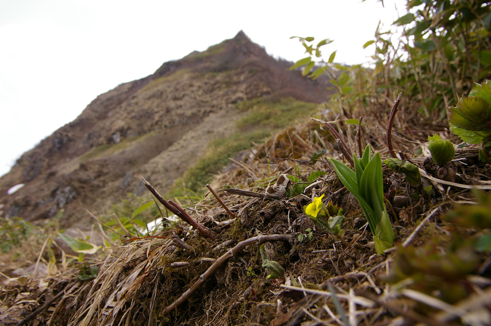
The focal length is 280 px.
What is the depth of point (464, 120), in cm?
28.6
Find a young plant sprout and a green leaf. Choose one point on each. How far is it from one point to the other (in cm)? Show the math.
Young plant sprout: at (369, 195), depth ~ 26.7 cm
Green leaf: at (79, 245), depth ~ 55.6 cm
Gap across the image ~ 47.3 cm
Depth gap = 55.6 - 26.7 = 28.9 cm
Total distance = sqrt(gap across the image**2 + depth gap**2) = sqrt(47.3**2 + 28.9**2) = 55.4 cm
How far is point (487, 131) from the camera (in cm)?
27.9
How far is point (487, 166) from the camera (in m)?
0.28
